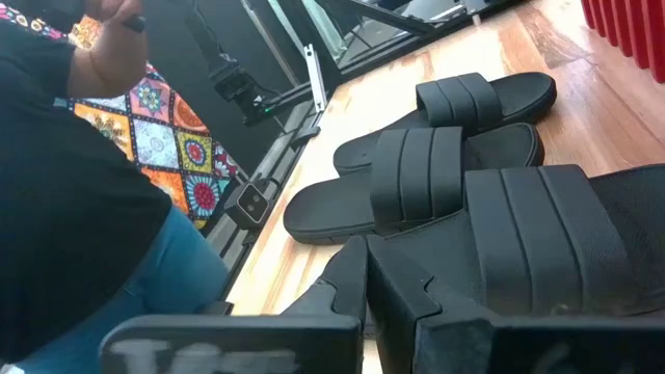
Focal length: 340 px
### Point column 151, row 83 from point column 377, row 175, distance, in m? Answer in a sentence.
Between point column 151, row 83 and point column 377, row 175, the distance is 2.437 meters.

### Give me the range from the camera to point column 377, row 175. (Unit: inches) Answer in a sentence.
In camera coordinates, point column 377, row 175 has a depth of 10.9 inches.

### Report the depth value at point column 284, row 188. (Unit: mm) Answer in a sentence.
The depth of point column 284, row 188 is 508 millimeters.

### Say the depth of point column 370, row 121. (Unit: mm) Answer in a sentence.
Point column 370, row 121 is at a depth of 523 millimeters.

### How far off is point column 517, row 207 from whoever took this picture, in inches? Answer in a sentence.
The depth of point column 517, row 207 is 7.5 inches.

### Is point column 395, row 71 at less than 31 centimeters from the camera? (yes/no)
no

